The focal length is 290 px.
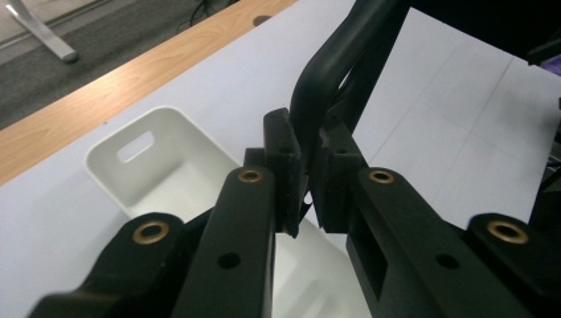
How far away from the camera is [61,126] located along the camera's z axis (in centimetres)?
39.3

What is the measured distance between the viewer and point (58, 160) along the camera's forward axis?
34.2 cm

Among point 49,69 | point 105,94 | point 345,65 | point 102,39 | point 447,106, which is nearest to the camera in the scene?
point 345,65

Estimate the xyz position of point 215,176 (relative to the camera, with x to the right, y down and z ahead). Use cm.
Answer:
(-7.6, 2.0, 33.2)

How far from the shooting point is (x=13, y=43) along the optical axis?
1.37 m

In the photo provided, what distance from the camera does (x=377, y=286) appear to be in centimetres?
7.3

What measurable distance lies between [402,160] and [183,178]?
0.952ft

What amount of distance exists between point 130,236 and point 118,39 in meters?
1.74

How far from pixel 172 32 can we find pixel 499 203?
5.369 ft

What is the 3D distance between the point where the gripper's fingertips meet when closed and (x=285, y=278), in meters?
0.23

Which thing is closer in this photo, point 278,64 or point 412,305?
point 412,305

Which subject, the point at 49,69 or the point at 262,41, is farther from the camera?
the point at 49,69

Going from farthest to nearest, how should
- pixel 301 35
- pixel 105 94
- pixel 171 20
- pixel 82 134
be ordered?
pixel 171 20
pixel 301 35
pixel 105 94
pixel 82 134

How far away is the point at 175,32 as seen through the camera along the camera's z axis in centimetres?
154.5

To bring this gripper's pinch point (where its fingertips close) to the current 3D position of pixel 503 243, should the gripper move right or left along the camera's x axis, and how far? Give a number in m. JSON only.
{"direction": "right", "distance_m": 0.042}

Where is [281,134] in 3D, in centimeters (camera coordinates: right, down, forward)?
(0.0, -0.8, 9.7)

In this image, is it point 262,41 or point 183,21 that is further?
point 183,21

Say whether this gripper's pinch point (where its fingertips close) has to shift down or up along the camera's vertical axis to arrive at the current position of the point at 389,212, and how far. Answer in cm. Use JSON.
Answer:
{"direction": "down", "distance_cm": 1.7}

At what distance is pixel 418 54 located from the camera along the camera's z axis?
52.2 cm

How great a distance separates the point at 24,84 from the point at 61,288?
1.42 metres

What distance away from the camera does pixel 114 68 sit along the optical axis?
53.59 inches

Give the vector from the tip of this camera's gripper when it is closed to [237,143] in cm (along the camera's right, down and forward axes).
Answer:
(-6.2, -1.6, 27.3)

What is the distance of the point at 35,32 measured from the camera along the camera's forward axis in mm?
1358

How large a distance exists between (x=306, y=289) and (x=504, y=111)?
438mm

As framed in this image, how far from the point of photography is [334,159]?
0.283ft

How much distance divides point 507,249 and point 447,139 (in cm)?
42.0

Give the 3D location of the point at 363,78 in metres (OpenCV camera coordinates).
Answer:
(0.036, -0.035, 0.124)
